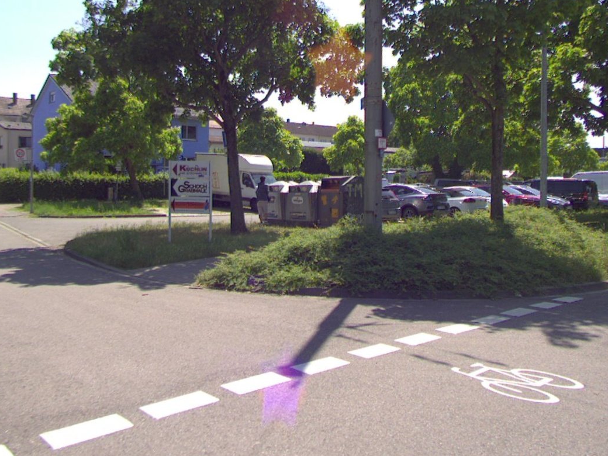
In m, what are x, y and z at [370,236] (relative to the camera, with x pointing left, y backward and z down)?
(-1.04, -9.37, 0.12)

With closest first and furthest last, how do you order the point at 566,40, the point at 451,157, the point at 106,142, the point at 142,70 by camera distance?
the point at 142,70
the point at 566,40
the point at 106,142
the point at 451,157

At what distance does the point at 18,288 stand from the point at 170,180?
610 cm

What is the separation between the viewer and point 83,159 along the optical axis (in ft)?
92.7

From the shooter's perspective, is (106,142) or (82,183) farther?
(82,183)

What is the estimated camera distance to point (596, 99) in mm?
20699

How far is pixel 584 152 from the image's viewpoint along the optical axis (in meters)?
72.0

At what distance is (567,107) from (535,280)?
1502cm

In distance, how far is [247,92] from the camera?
17.2 metres

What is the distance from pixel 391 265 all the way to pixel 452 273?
895mm

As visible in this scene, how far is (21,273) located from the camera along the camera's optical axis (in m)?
9.59

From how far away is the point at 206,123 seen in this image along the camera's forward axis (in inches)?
806

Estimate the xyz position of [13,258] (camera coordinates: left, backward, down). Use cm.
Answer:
(586, -1142, 60)

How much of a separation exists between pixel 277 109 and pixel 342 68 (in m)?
25.1

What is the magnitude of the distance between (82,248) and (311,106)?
31.8ft

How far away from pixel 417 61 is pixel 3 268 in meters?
8.54

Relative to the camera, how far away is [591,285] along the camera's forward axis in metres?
9.36

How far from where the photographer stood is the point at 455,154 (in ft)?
187

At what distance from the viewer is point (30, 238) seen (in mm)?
15798

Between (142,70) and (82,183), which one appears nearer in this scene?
(142,70)

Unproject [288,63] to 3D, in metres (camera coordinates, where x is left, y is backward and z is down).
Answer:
(0.47, -17.15, -4.76)

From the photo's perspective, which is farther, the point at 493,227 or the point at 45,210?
the point at 45,210

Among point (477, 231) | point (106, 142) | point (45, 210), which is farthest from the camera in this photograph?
point (106, 142)
